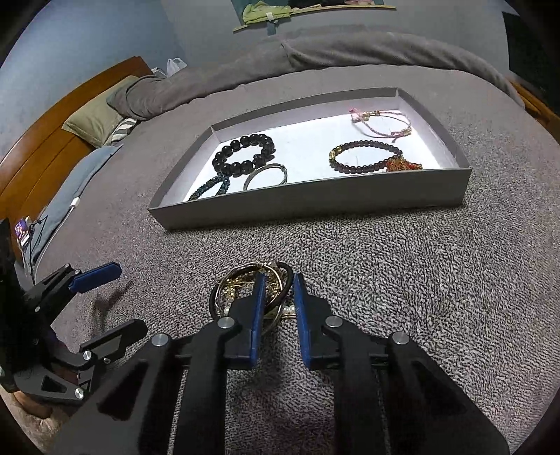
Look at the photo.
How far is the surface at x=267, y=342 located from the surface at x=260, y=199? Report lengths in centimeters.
9.9 cm
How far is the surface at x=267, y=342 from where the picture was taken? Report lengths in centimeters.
12.0 cm
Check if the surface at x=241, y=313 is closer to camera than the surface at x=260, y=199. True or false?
true
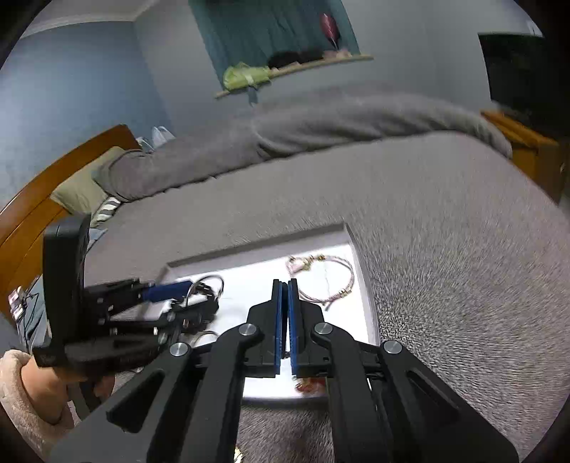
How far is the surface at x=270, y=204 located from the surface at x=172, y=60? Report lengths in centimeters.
248.6 cm
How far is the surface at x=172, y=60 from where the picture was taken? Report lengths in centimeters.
161.6 cm
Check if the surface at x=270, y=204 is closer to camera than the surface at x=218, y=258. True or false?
false
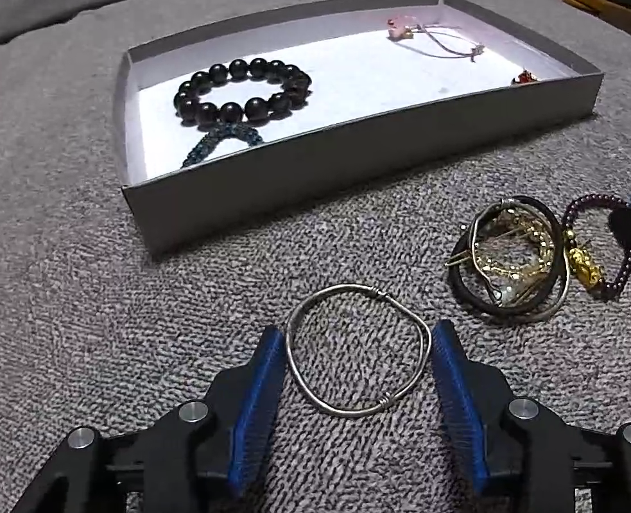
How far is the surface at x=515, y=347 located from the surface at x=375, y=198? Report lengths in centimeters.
8.5 cm
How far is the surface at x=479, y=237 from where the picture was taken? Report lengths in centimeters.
14.6 cm
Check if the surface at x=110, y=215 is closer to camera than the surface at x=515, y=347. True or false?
false
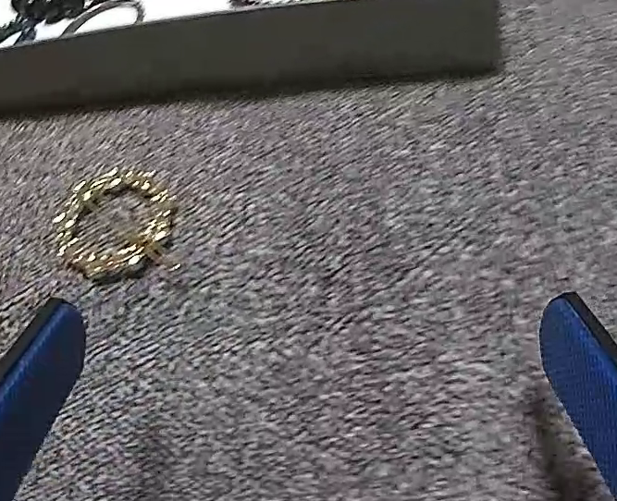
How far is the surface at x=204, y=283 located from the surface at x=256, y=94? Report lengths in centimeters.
7.7 cm
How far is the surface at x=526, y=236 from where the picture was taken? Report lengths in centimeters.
15.5 cm
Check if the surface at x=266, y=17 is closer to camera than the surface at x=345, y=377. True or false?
false
